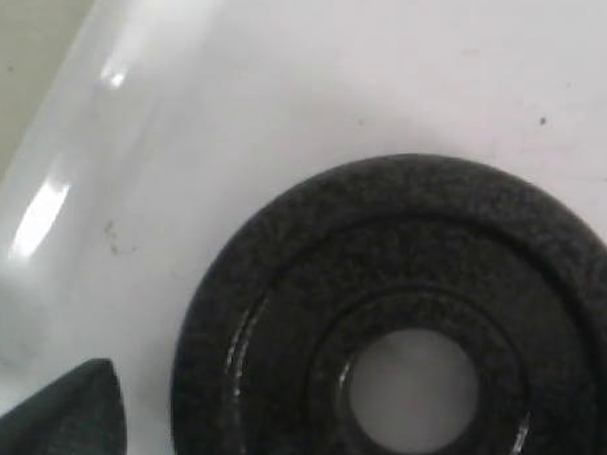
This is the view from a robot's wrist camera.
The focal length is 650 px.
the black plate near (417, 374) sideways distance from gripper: 0.5 cm to the right
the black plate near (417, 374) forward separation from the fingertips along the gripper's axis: 1.1 cm
